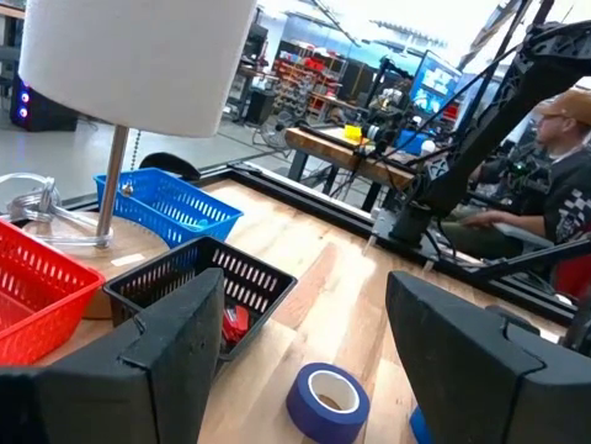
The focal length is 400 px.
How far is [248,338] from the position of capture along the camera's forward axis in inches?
12.48

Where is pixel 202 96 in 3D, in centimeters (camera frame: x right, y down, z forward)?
(-7.0, -9.4, 29.6)

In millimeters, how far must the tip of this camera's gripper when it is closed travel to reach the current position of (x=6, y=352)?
217

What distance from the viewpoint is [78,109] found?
10.29 inches

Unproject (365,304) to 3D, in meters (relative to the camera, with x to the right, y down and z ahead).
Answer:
(0.093, 0.111, 0.544)

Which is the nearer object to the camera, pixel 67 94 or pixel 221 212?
pixel 67 94

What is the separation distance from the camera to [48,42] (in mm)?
251

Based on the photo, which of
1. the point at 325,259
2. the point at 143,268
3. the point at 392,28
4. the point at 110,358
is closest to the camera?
the point at 110,358

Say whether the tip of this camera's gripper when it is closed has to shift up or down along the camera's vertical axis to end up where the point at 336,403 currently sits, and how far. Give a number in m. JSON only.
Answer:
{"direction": "down", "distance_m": 0.129}

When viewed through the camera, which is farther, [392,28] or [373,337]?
[392,28]

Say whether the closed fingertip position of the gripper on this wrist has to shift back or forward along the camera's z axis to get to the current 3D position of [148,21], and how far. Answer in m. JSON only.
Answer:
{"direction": "forward", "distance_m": 0.142}

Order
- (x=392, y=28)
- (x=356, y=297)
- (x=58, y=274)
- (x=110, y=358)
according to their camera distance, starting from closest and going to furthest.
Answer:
(x=110, y=358)
(x=58, y=274)
(x=356, y=297)
(x=392, y=28)

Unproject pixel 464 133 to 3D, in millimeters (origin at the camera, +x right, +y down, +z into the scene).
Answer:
(273, -142, 662)

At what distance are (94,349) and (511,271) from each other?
824 millimetres

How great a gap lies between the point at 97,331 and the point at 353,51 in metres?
4.394

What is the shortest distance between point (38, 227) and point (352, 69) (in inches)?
164.76

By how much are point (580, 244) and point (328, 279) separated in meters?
0.477

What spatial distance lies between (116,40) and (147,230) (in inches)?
9.01

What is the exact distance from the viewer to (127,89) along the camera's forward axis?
26.3 centimetres

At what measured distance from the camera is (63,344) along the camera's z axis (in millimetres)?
289

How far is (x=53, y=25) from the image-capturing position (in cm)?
24.7

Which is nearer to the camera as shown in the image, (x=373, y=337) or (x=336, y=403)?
(x=336, y=403)

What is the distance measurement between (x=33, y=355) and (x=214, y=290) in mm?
242

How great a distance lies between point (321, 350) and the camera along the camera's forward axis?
0.414 m

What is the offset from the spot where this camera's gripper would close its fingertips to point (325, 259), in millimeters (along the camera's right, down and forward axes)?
(43, 40, 528)

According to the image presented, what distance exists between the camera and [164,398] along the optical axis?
6.3 centimetres

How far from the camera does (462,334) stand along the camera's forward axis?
2.89 inches
